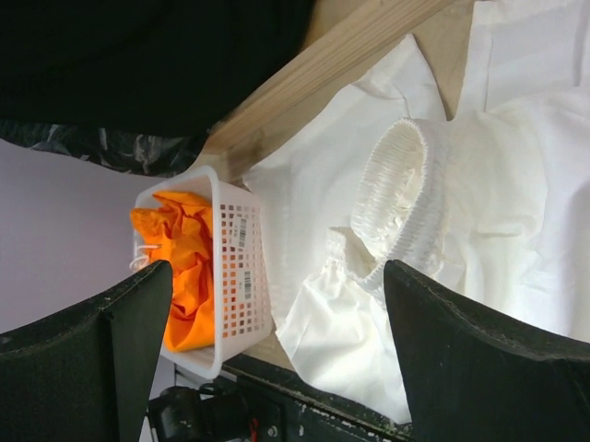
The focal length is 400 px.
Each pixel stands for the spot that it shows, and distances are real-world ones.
[request] Please give distance of the point at (51, 225) from the point at (268, 179).
[reply] Approximately 444 millimetres.
[request] Please give distance of the point at (433, 226) from the point at (133, 169).
[reply] Approximately 433 millimetres.
[request] Please give distance of the point at (243, 362) from the point at (335, 378).
[reply] Approximately 237 millimetres.
[request] The point at (513, 377) vs the point at (335, 378): is the first one nearer the camera? Yes or no?
[reply] yes
[request] Give the depth of the point at (433, 226) relative to the camera.
[reply] Looks like 270 millimetres.
[request] How far away does the point at (133, 169) sit from the point where this was shot?
[reply] The point at (133, 169) sits about 553 millimetres away.
[request] Depth of the point at (51, 225) from the viewer?
[reply] It's 715 millimetres away.
